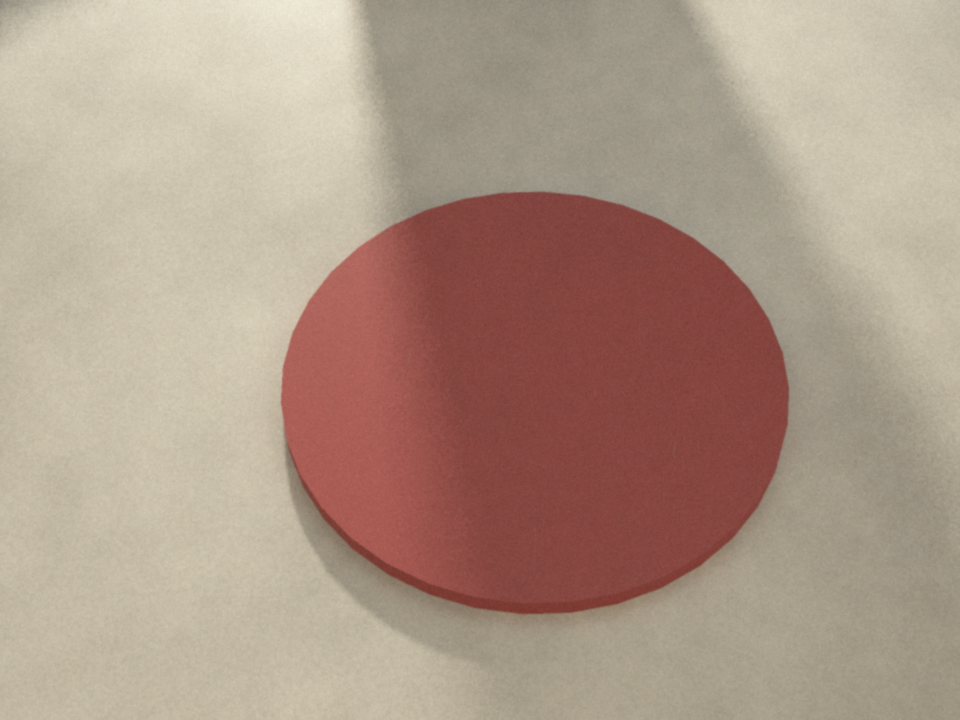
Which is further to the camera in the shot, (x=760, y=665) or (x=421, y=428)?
(x=421, y=428)

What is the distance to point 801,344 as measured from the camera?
0.304 meters

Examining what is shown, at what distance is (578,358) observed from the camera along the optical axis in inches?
11.69

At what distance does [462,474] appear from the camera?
28.2 centimetres

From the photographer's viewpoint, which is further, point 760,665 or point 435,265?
point 435,265

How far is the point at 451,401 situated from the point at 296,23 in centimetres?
11.6

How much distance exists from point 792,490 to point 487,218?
0.275 ft

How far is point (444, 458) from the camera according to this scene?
284 millimetres

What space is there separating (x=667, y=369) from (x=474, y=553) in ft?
0.176

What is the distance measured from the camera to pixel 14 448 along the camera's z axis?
0.954 ft

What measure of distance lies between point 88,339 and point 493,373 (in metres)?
0.080

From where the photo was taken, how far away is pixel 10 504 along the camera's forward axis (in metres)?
0.283

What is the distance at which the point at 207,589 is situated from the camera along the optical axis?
0.273 metres

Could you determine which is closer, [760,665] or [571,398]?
[760,665]

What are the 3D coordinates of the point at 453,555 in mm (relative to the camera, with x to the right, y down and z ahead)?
(-5, 34, 272)

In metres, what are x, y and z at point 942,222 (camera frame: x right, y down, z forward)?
(0.095, -0.028, 0.322)

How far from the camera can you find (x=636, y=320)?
30.2 cm
